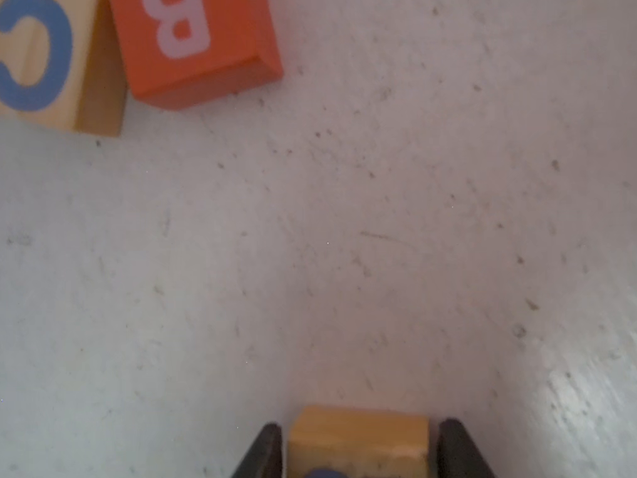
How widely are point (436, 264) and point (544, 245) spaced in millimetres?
24

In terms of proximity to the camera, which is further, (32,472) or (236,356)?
(32,472)

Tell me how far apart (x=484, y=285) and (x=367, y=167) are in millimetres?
37

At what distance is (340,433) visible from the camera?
0.09 m

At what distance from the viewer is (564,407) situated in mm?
91

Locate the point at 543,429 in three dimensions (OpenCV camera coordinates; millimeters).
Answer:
(52, 40, 93)

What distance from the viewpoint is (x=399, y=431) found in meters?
0.09

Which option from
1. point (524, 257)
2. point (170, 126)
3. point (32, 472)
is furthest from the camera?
point (32, 472)

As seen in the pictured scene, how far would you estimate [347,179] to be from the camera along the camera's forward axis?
9.9 cm

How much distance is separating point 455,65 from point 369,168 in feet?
0.10

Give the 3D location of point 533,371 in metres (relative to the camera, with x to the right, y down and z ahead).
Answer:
(0.049, 0.028, 0.092)

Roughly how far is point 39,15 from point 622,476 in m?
0.16

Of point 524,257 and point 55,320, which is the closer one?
point 524,257

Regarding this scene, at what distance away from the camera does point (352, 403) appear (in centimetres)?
10.5

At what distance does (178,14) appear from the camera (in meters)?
0.09

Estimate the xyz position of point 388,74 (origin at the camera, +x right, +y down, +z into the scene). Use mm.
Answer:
(16, -36, 93)

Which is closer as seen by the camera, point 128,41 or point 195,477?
point 128,41

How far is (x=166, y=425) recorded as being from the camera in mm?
119

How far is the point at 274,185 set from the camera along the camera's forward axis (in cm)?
10.4

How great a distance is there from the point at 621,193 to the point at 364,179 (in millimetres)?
56

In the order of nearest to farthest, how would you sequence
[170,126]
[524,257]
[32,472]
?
[524,257], [170,126], [32,472]

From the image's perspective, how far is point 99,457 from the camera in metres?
0.13

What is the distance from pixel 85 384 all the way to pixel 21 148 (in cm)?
6.2
